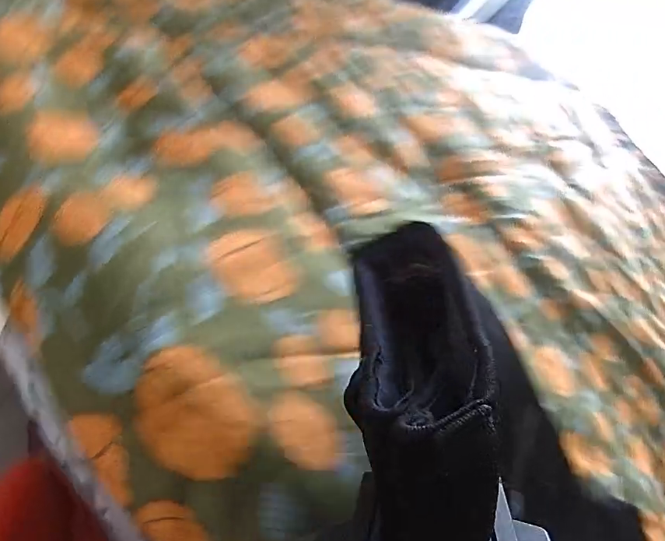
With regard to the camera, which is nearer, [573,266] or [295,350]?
[295,350]

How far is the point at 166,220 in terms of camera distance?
24.8 cm

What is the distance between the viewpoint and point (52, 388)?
0.20m

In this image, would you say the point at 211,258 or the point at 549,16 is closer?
the point at 211,258

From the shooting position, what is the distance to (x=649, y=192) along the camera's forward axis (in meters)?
1.22

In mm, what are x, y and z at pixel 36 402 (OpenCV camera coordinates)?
(-155, 57, 206)

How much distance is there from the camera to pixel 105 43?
34.8 cm

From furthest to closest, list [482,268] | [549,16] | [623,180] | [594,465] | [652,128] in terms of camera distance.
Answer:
[549,16], [652,128], [623,180], [482,268], [594,465]

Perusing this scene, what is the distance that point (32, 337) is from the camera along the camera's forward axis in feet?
0.68

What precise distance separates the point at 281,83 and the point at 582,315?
0.39 m

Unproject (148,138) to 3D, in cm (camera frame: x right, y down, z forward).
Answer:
(-12.9, -9.4, 30.9)

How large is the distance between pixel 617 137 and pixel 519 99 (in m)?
0.82

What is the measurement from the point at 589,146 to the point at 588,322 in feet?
2.49

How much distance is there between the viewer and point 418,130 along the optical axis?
20.22 inches

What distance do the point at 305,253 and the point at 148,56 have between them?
0.790ft

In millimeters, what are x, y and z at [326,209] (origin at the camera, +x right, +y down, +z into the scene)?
(-5, -44, 346)

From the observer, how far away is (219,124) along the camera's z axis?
0.35 metres

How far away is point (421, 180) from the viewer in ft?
1.48

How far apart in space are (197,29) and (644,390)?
2.068 ft

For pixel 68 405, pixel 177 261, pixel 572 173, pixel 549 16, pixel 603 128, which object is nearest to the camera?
pixel 68 405

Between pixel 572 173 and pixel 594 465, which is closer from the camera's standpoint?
pixel 594 465

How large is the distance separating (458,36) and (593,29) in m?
2.36

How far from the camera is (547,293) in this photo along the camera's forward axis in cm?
45.6
